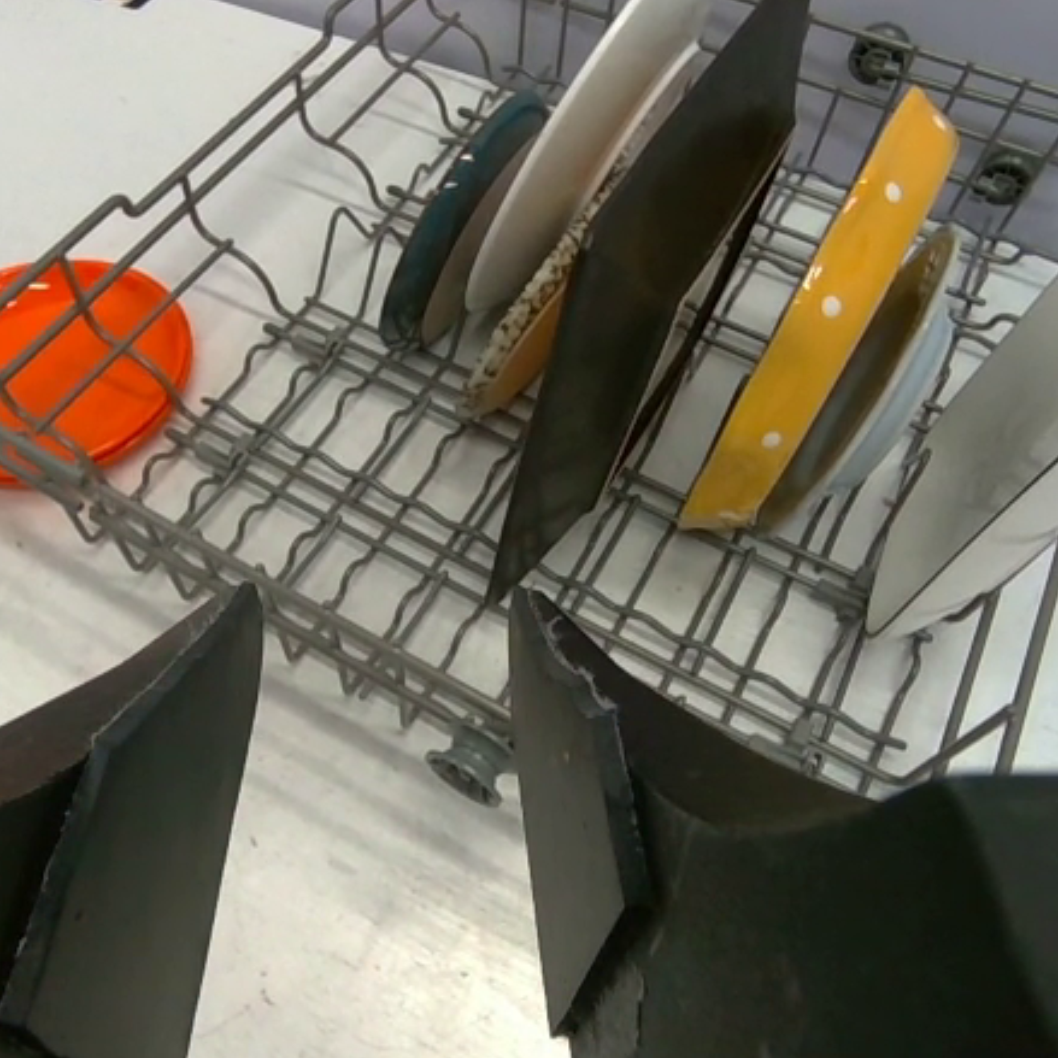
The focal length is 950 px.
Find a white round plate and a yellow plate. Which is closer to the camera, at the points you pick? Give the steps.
White round plate: pixel (649, 37), depth ≈ 36.6 cm
Yellow plate: pixel (900, 179), depth ≈ 30.7 cm
Depths: 30.7 < 36.6
Closer: yellow plate
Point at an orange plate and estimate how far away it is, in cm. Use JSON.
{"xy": [124, 403], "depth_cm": 48.7}
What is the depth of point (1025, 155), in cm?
51.9
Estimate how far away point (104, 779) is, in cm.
7.7
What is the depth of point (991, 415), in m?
0.384
